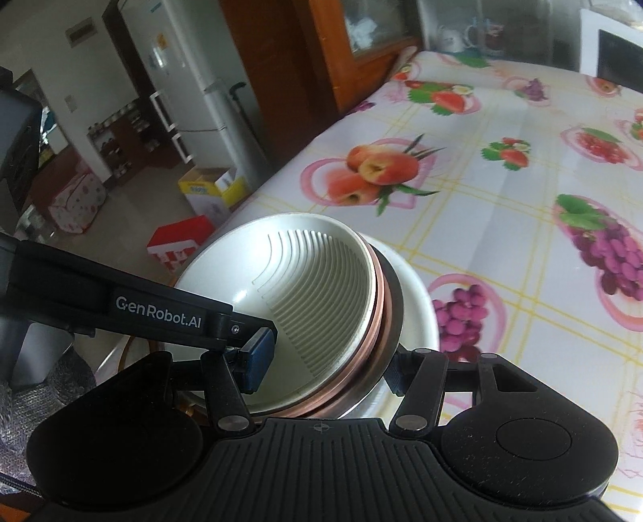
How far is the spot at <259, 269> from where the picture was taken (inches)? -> I'd estimate 6.6 in.
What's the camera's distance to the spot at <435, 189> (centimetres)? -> Roughly 31.9 cm from the viewpoint.
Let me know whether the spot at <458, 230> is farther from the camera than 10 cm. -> Yes.
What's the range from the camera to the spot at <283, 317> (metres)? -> Looks like 0.159 m.
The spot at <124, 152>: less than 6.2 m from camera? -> Yes.
